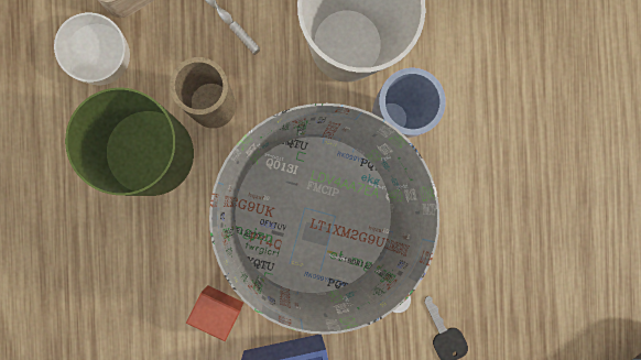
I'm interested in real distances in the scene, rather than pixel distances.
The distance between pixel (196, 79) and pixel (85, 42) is 0.103 m.
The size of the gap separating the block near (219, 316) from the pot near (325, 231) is 0.026 m.
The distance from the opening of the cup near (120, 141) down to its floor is 0.069 m.
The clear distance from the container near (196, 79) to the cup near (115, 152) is 0.009 m.
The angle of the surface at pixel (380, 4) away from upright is 10 degrees.
